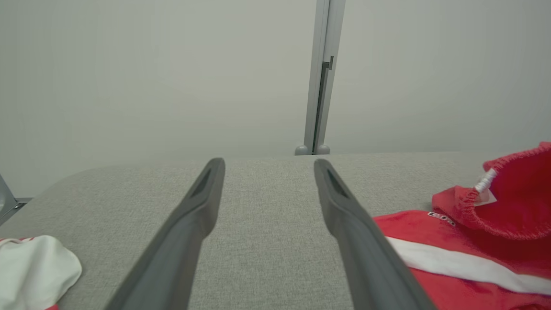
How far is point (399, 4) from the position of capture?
548 mm

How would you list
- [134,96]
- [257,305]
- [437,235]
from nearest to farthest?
[257,305], [437,235], [134,96]

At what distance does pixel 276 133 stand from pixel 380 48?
35.5 cm

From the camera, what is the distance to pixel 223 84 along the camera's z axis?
607mm

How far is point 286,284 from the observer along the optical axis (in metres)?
0.209

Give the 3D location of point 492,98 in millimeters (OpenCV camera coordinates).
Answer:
(660, -170, 686)

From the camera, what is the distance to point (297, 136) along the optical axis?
703 mm

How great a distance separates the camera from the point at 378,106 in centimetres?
67.6

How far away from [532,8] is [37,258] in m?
1.073

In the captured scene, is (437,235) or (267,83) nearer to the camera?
(437,235)

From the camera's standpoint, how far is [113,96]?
1.956 ft

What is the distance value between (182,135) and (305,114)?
35.7cm

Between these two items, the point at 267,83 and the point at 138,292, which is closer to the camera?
the point at 138,292

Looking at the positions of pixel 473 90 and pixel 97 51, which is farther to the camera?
pixel 473 90

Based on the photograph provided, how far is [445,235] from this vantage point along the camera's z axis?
0.709ft

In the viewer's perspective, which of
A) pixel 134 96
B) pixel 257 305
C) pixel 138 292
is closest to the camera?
pixel 138 292

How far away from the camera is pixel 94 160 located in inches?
26.87

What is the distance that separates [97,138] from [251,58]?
0.483 meters

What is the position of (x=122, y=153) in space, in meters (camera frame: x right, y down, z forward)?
(-0.444, -0.004, 0.680)

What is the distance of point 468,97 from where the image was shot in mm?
681

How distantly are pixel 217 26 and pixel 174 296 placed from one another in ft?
1.961

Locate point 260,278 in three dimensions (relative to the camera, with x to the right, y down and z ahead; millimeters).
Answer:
(-14, 112, 214)

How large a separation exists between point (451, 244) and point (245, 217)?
0.206 metres
